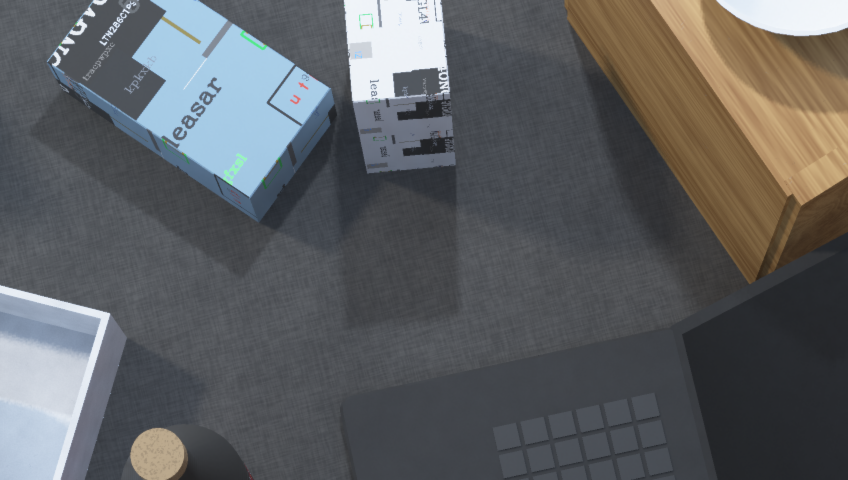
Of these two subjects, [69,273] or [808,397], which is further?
[69,273]

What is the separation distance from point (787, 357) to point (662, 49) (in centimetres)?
21.2

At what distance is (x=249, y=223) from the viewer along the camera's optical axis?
5.809ft

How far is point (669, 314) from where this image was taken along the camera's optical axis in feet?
5.723

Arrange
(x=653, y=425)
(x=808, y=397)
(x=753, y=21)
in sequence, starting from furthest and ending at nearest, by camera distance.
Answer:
(x=653, y=425), (x=808, y=397), (x=753, y=21)

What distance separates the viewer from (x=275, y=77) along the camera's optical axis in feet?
5.672

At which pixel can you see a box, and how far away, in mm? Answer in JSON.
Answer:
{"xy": [197, 94], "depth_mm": 1728}

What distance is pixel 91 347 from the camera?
5.740ft

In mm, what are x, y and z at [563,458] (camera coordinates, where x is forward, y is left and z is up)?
(1709, -93, -146)

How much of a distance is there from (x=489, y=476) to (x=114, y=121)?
359 mm

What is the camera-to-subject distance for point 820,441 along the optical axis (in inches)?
63.06

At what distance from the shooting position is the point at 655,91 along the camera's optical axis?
5.503 feet

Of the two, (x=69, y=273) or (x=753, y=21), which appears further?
(x=69, y=273)

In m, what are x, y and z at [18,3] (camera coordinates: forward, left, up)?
(1.817, 0.287, 0.168)

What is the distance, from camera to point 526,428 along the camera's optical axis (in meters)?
1.715

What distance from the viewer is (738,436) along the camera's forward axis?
1673mm

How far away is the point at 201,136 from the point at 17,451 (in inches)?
9.73

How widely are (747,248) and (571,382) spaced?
5.86 inches
